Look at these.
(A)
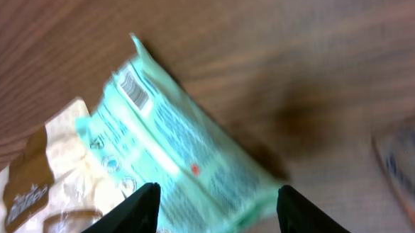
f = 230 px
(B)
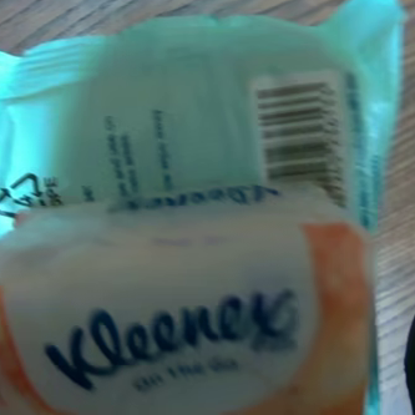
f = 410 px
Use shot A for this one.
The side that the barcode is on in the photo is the left.
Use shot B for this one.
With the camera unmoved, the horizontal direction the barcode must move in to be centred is left.
